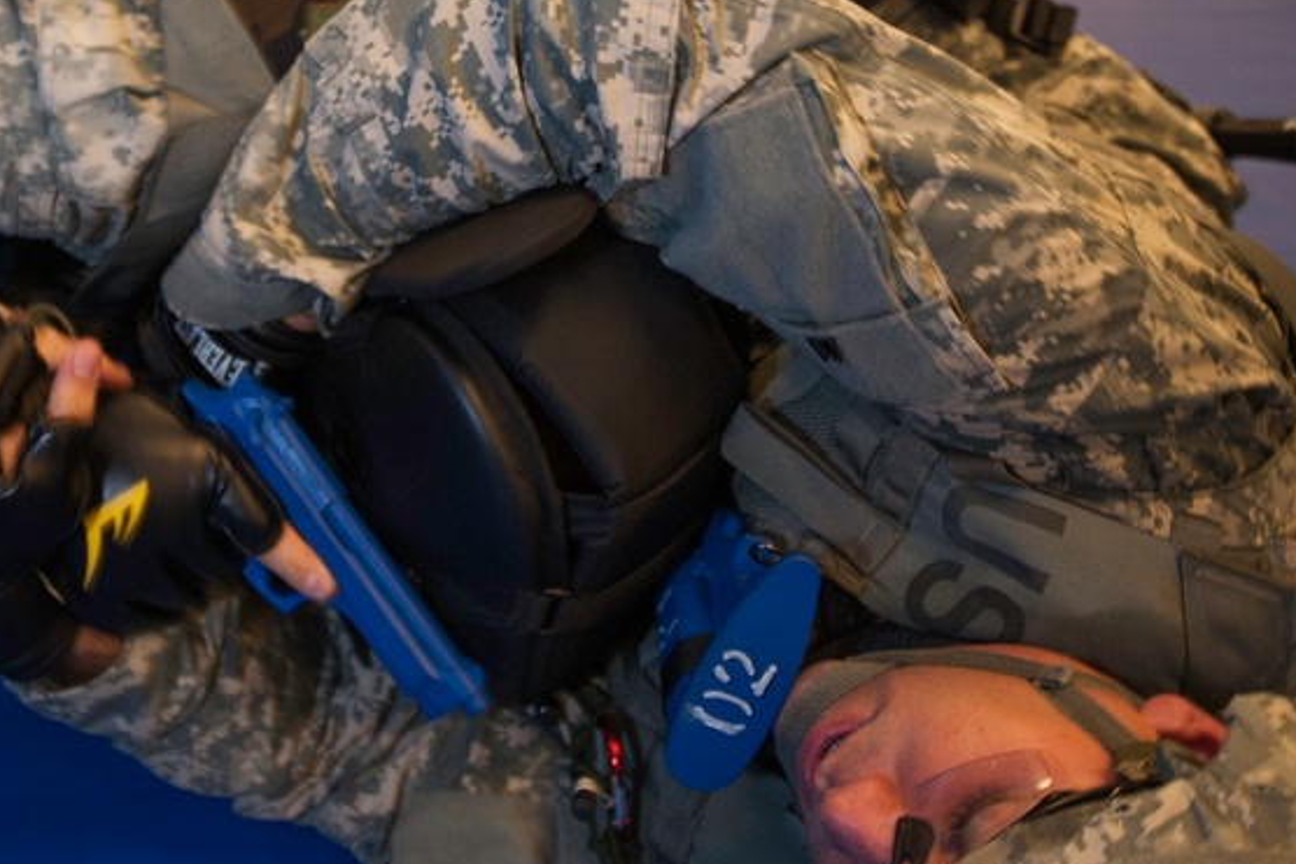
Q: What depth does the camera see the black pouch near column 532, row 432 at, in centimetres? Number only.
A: 101.3
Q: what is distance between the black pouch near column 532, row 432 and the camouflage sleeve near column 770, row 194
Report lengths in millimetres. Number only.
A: 151
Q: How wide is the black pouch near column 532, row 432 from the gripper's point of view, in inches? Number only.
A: 7.2
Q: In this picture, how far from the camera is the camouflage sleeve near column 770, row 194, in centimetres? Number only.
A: 96.2
